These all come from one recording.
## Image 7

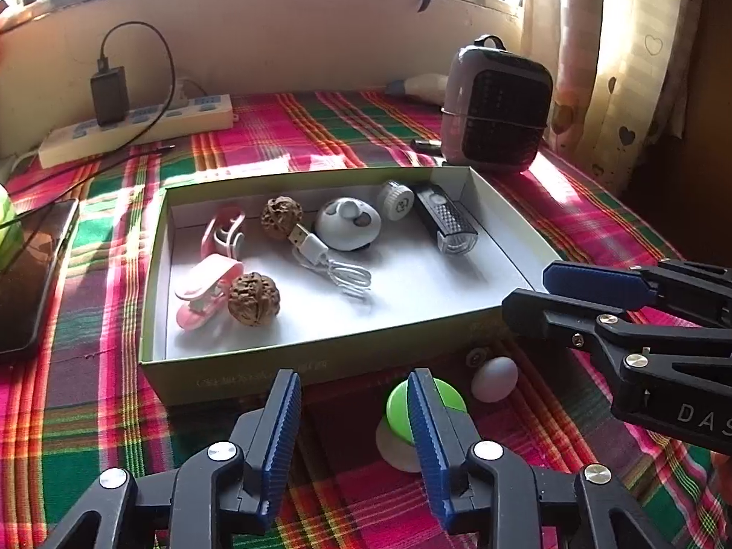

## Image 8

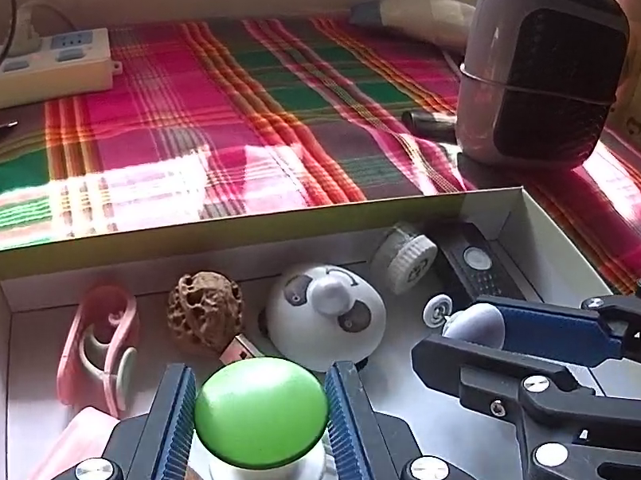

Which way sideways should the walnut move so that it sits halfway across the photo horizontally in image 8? right
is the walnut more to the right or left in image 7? left
